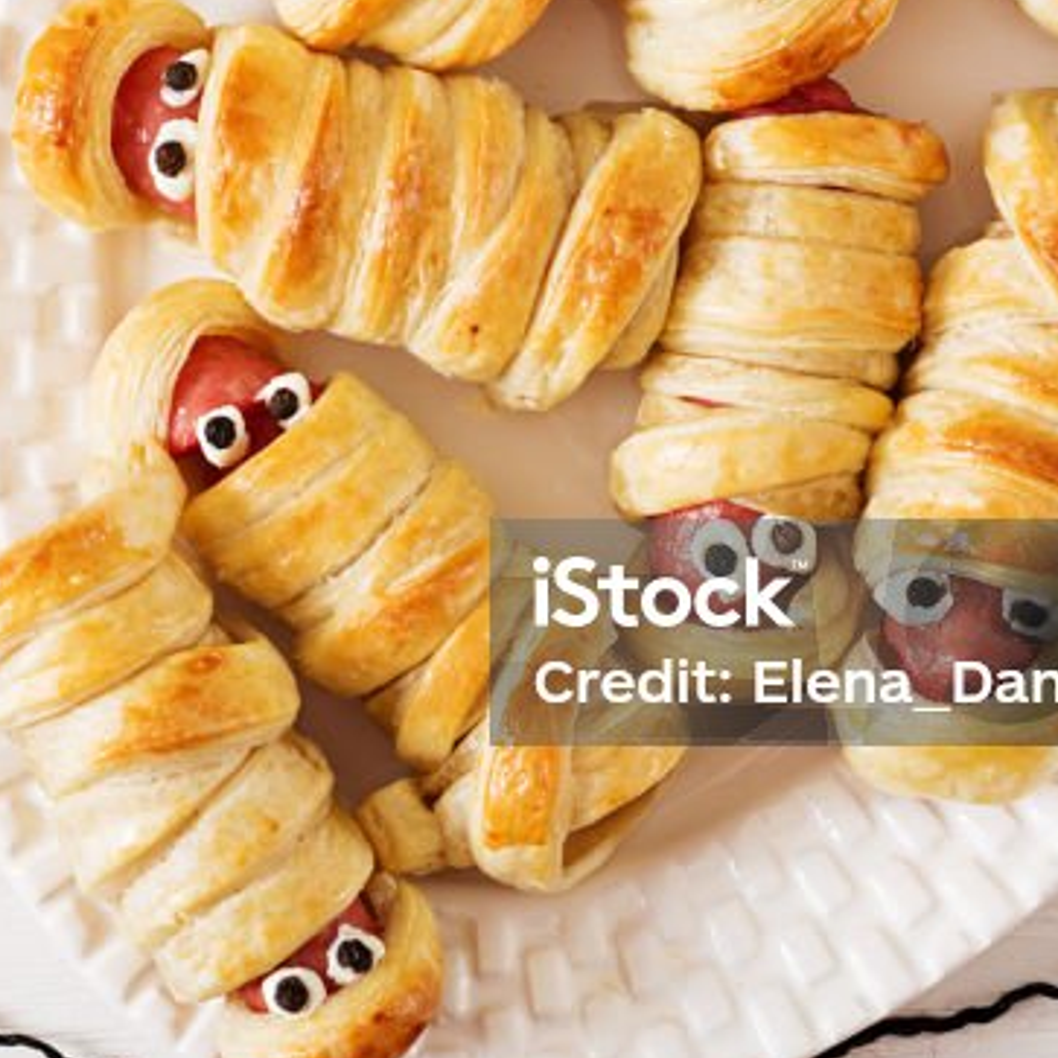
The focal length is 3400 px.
In this picture, how far from the camera is the browned pastry crust at [386, 196]?
A: 46.6 cm
B: 31.8 cm
A
Can you measure the browned pastry crust at [386, 196] to the baked pastry wrapping at [1044, 421]?
A: 19.5 cm
B: 82.6 cm
C: 9.5 cm
D: 40.2 cm
C
Looking at this photo, what's the depth of the baked pastry wrapping at [1044, 421]?
A: 29.0 cm
B: 46.3 cm
B
